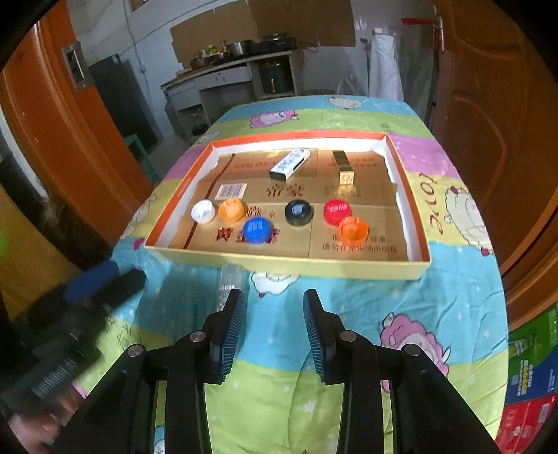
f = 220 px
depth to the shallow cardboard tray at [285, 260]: 177 mm
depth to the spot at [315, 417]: 122 mm
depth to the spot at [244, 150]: 352 mm
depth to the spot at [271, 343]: 168 mm
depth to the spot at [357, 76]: 1436 mm
